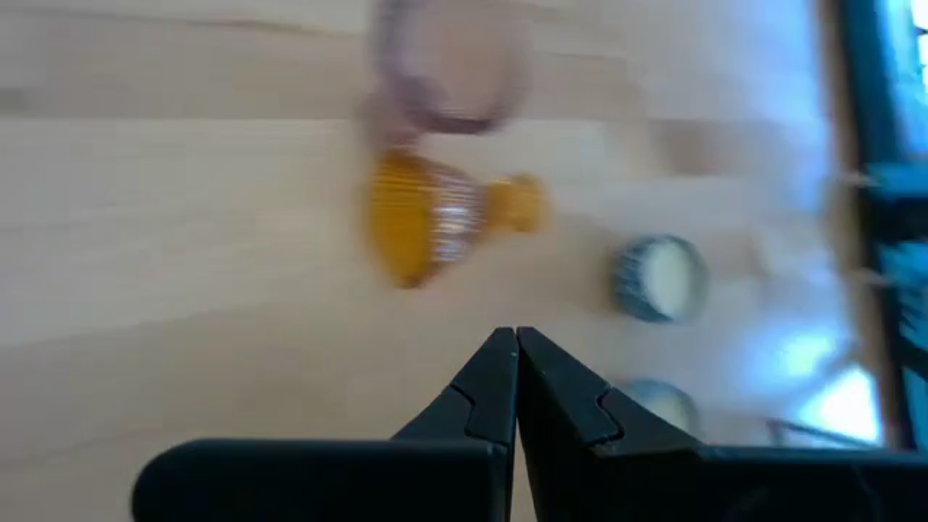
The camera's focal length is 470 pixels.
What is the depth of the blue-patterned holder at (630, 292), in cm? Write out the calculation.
Physical size ≈ 5.9 cm
Edges: (659, 235), (659, 322)
Size in the image = 322 - 235 = 87 px
Distance = focal length * physical size / size in the image = 470 * 5.9 / 87 = 31.9 cm
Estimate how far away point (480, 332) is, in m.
0.290
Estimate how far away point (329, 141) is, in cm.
25.6
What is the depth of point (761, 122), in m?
0.436
